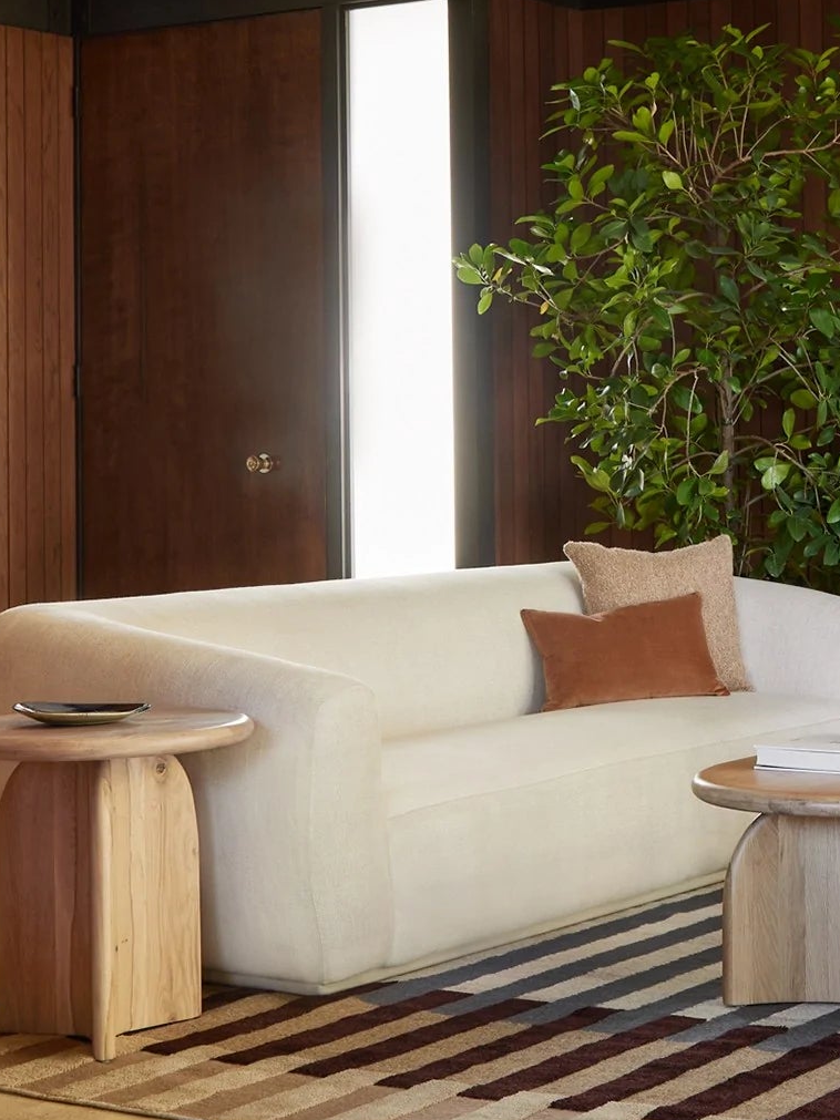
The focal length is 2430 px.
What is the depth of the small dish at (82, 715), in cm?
438.3
